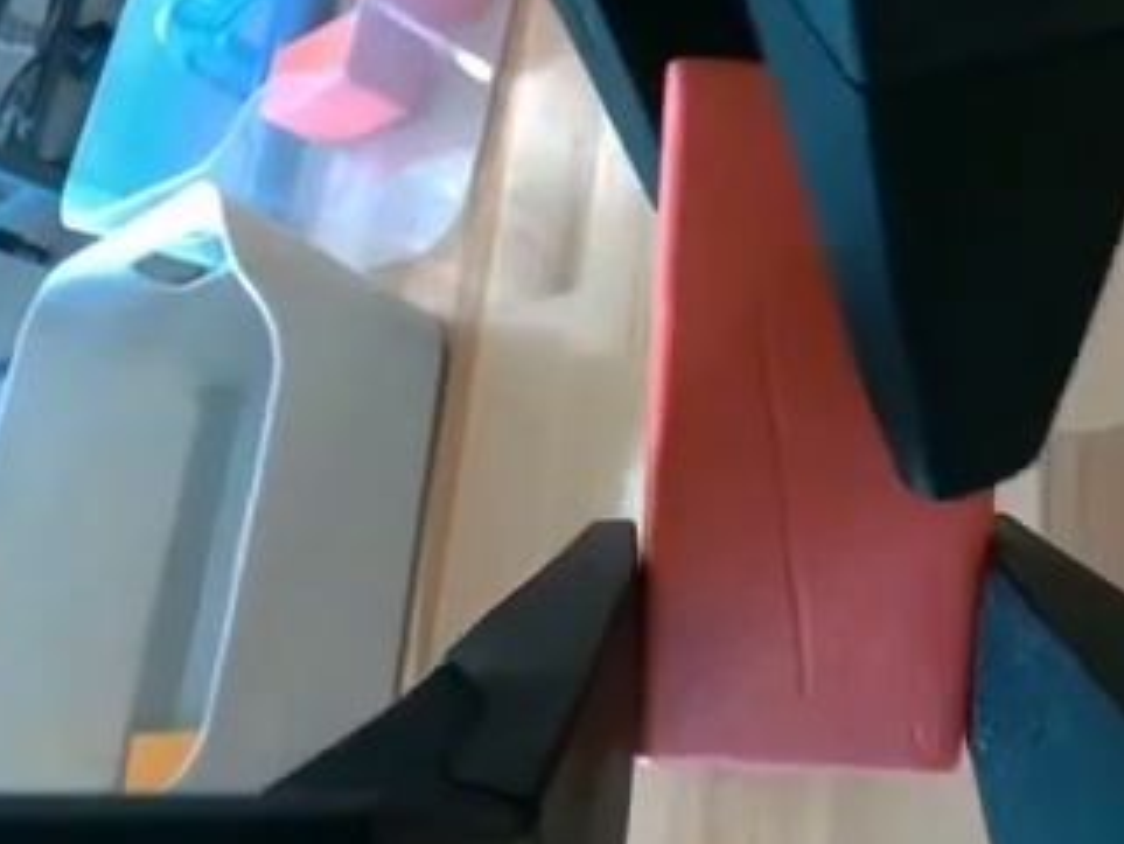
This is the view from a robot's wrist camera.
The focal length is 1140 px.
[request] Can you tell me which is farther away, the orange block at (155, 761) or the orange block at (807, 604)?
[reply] The orange block at (155, 761)
